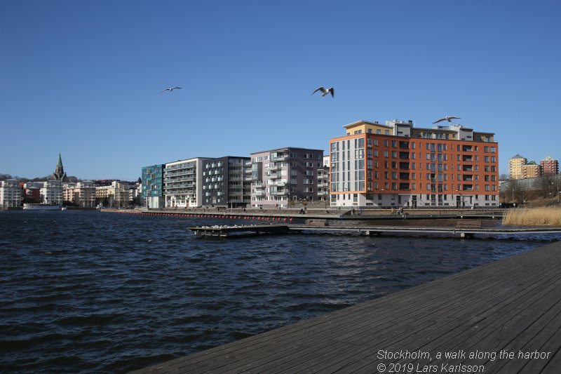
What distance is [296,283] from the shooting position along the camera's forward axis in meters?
21.2

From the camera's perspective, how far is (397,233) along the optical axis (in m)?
50.3

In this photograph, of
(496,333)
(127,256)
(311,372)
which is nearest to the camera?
(311,372)

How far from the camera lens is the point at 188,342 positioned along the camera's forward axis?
1257 centimetres

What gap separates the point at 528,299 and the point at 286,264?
1821cm

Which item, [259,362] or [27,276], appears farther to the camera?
[27,276]

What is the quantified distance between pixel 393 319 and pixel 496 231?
38716mm

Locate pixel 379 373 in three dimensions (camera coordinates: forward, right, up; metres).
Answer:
(6.32, 1.50, -2.84)

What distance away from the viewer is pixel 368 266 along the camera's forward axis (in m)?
26.4

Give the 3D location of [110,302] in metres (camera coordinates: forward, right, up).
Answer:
(17.84, -7.32, -4.95)

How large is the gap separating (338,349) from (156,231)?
6187 centimetres

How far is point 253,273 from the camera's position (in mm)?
24750

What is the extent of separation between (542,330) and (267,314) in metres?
9.30

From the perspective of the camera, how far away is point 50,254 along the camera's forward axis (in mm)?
35000

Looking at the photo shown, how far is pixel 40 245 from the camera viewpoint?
141ft

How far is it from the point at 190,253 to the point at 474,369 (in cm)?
3076

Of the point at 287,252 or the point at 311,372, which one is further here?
the point at 287,252

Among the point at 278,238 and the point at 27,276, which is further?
the point at 278,238

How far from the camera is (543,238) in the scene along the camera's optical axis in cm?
4462

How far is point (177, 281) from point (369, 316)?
14617mm

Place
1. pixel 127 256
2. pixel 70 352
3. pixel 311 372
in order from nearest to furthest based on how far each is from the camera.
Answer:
pixel 311 372
pixel 70 352
pixel 127 256

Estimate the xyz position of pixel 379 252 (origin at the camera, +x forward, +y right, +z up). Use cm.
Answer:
(3447, 825, -542)

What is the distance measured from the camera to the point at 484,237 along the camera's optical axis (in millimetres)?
44719
